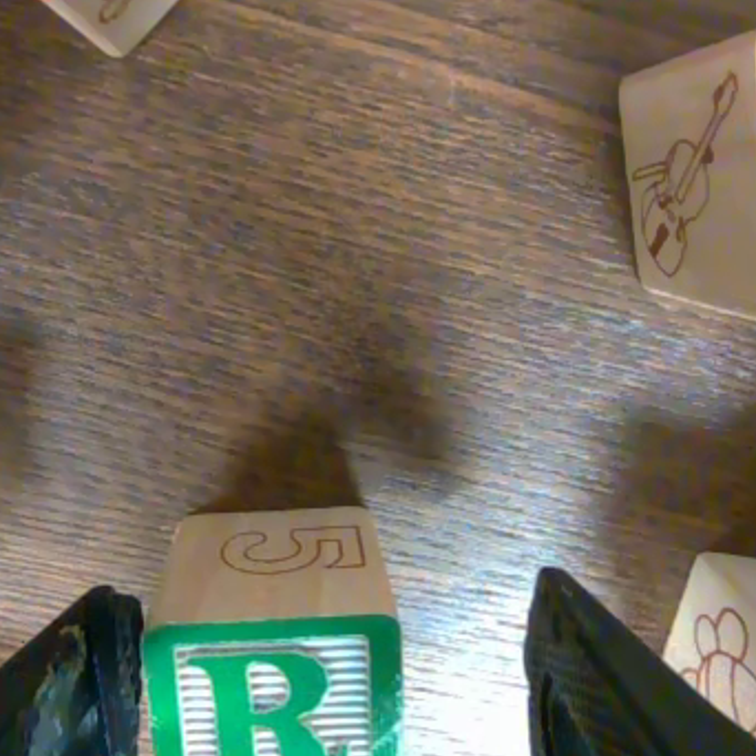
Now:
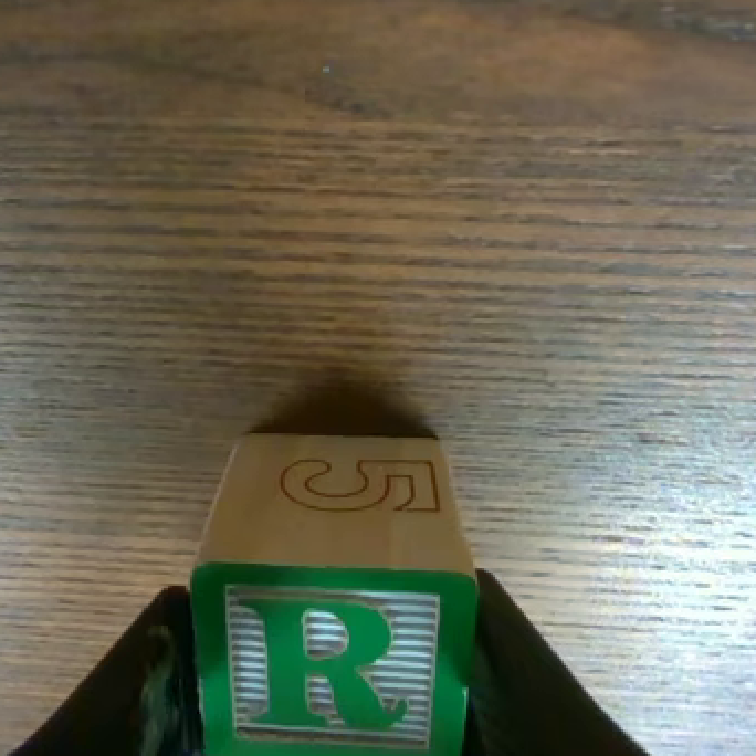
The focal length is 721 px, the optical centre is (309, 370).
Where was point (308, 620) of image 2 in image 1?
moved
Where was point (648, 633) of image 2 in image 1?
out of view
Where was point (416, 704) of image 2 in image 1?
moved
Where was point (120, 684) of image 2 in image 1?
on the gripper
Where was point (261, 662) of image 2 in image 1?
moved
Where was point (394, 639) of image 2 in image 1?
moved
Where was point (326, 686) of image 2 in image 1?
moved
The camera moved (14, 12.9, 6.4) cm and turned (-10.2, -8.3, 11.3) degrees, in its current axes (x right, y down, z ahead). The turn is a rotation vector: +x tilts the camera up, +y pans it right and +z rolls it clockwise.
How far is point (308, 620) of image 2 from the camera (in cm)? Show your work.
Same point in image 1: it moved, so can't triangulate
Depth by eye ≈ 7.5 cm
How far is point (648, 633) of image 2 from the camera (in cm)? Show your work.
Same point in image 1: out of view, so can't triangulate
Depth by eye ≈ 11.4 cm
